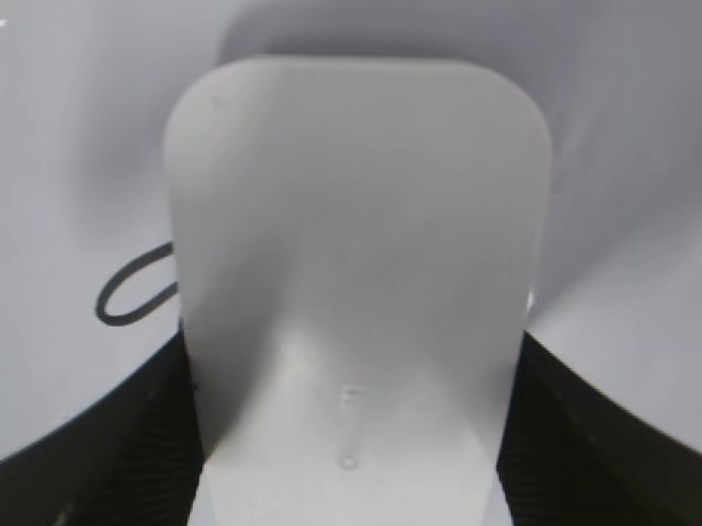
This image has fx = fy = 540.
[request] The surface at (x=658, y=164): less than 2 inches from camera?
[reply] Nope.
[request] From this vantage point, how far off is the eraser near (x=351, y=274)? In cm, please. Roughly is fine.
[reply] It's roughly 9 centimeters from the lens.
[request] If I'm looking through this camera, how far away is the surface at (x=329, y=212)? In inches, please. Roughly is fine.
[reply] 3 inches from the camera.
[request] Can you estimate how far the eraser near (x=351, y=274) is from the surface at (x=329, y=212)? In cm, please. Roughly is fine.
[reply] Roughly 1 centimeter.
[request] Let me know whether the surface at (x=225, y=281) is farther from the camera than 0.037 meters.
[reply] Yep.
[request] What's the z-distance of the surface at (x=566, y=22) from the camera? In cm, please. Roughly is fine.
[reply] Looks like 11 centimeters.
